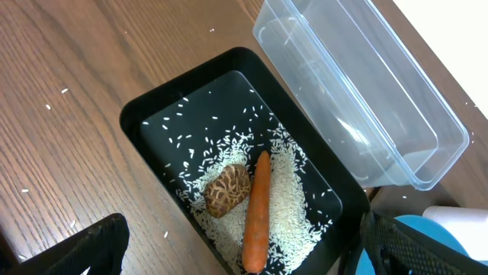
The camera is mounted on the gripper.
Centering the tool tip on the orange carrot near [257, 210] calls for a sideways translation of 1.4 centimetres to the right.
Along the gripper's pointing direction, the orange carrot near [257, 210] lies ahead of the fingertips by 14.3 centimetres.
